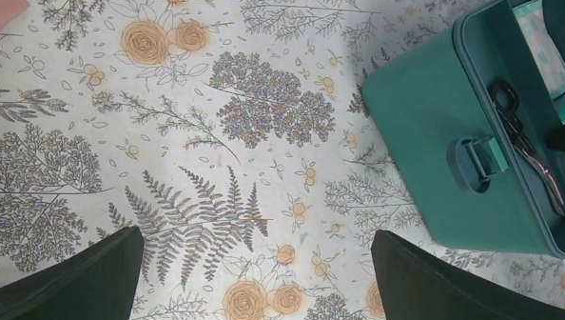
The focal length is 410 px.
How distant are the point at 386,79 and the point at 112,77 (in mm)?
244

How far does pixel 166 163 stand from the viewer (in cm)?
33.7

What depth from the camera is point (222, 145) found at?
1.181 ft

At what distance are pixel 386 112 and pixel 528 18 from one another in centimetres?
15.2

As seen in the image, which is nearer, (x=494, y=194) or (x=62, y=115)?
(x=62, y=115)

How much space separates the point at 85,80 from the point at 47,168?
0.075 metres

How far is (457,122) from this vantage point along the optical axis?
0.346 meters

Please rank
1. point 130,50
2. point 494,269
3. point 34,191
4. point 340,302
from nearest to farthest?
point 34,191, point 130,50, point 340,302, point 494,269

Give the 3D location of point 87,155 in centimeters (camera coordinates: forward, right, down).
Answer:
(31.2, -15.2, -0.3)

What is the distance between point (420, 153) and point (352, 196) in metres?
0.076

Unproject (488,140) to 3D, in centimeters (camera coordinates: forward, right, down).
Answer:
(32.0, 15.7, -1.5)

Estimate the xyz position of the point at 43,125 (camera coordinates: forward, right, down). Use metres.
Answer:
(0.302, -0.181, -0.026)

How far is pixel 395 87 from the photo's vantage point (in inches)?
15.23

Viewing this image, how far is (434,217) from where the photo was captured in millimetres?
420

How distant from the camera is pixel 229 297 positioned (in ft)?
1.116

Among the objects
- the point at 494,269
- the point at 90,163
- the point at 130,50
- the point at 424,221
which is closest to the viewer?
the point at 90,163

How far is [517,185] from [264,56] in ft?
0.795

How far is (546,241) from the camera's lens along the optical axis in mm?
324

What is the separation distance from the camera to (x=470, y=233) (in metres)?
0.388

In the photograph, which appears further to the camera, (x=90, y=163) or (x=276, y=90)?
(x=276, y=90)

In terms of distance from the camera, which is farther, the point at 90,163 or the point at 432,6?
the point at 432,6

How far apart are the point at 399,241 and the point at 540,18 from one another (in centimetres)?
38.0

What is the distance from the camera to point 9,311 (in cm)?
7.1
